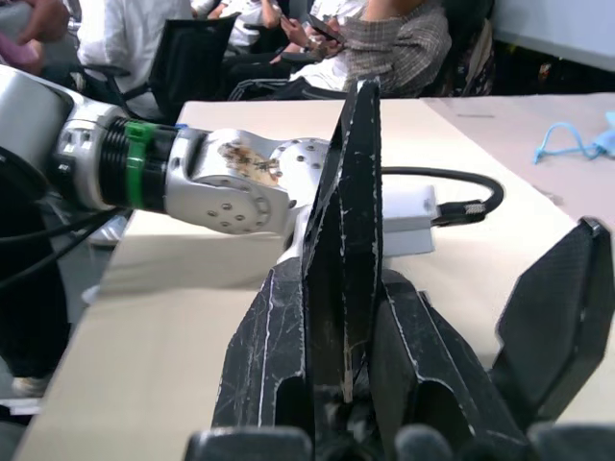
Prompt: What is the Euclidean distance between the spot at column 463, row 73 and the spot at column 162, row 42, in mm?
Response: In the real scene, the spot at column 463, row 73 and the spot at column 162, row 42 are separated by 1024 mm, point to point.

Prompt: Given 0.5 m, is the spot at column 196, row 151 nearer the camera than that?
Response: Yes.

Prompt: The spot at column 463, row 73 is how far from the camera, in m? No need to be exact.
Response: Looking through the camera, the spot at column 463, row 73 is about 1.26 m away.

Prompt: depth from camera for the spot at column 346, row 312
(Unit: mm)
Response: From the viewpoint of this photo, the spot at column 346, row 312 is 75 mm away.

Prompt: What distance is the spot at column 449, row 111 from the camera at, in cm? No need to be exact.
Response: The distance from the camera to the spot at column 449, row 111 is 60 cm.

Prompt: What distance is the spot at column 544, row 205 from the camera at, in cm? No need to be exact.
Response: Relative to the camera, the spot at column 544, row 205 sits at a depth of 36 cm.

